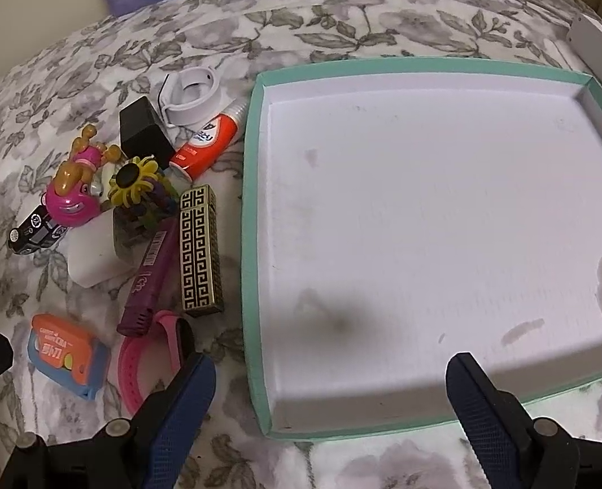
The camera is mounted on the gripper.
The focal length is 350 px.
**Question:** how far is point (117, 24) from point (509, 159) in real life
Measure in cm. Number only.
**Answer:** 55.1

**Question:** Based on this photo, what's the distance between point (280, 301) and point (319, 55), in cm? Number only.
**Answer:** 21.0

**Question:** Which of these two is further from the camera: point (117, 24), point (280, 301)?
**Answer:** point (117, 24)

